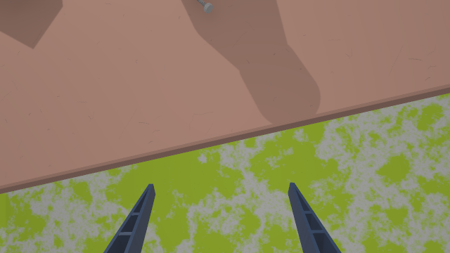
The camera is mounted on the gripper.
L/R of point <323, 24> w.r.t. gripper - right
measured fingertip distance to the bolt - 133 millimetres
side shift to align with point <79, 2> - 120 millimetres left
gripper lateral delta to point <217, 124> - 3 millimetres left
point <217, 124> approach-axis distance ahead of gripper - 40 millimetres
